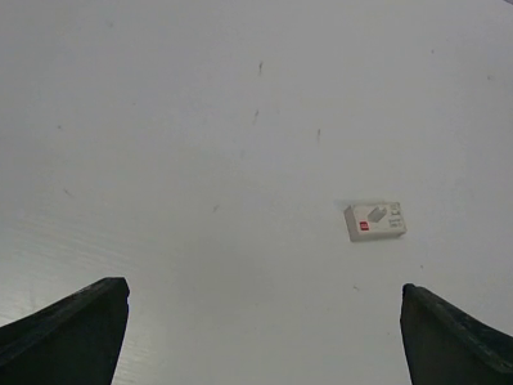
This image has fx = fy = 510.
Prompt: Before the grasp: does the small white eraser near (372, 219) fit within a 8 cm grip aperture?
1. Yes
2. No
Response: 1.

